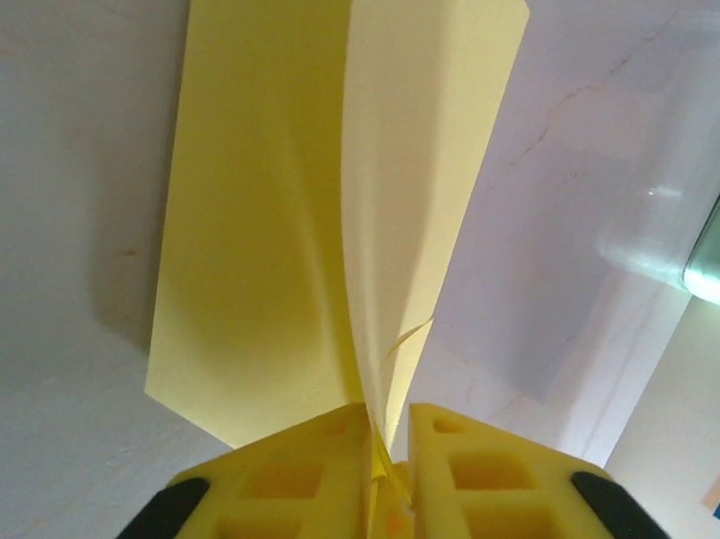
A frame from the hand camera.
Input: Find the gripper displacement, left-right and up-down in the camera view, that aligns it with the paper located at (x=342, y=93). Report lengths in m.
Output: 0.01 m to the left, 0.06 m up.
Input: fingertips to the paper located at (x=342, y=93), forward component along the tool axis only, in m?
Output: About 0.04 m.
